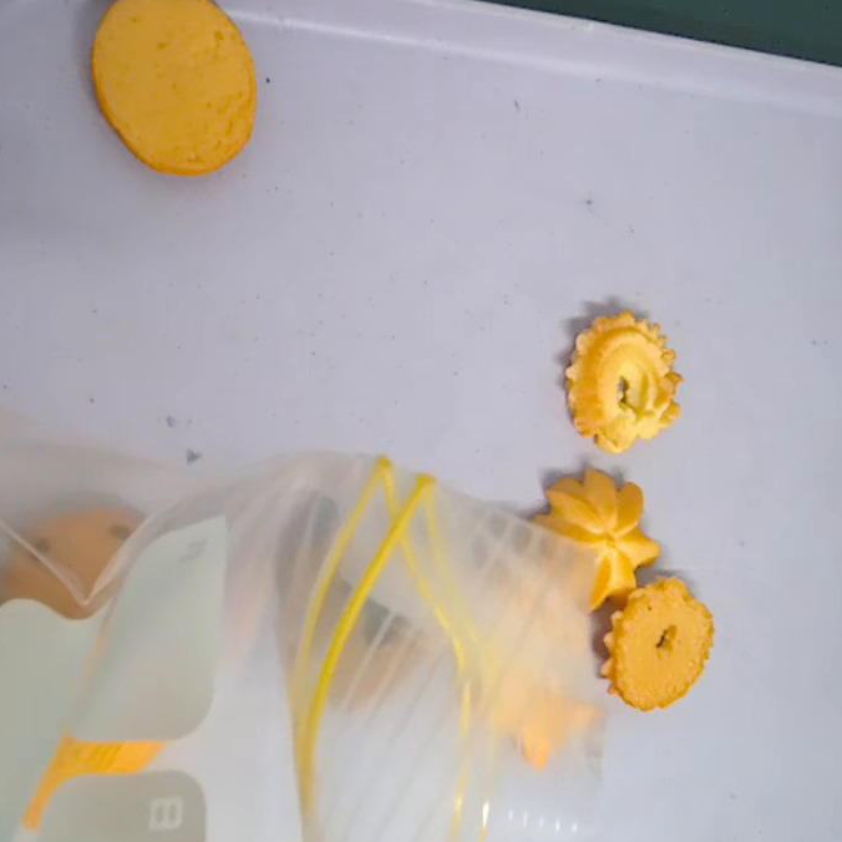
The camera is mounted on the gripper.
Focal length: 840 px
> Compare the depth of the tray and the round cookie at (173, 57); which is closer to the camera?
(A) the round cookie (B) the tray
A
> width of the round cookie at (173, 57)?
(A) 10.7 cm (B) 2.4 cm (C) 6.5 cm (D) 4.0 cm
D
